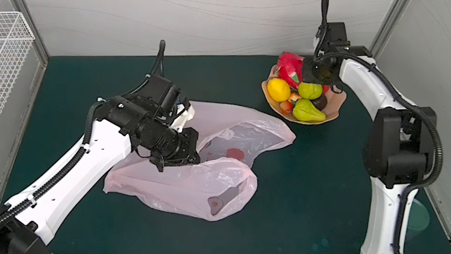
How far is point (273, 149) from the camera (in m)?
0.963
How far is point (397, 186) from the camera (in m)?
0.600
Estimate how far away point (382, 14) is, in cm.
115.8
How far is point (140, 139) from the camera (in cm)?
55.2
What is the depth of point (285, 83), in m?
1.064
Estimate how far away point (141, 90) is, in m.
0.636
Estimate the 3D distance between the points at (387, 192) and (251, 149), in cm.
43.2
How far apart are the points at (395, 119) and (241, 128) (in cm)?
48.3
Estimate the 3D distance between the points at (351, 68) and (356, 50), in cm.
6.4
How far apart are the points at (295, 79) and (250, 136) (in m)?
0.226
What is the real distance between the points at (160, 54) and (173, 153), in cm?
19.3
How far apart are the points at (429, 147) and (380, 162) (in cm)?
8.6
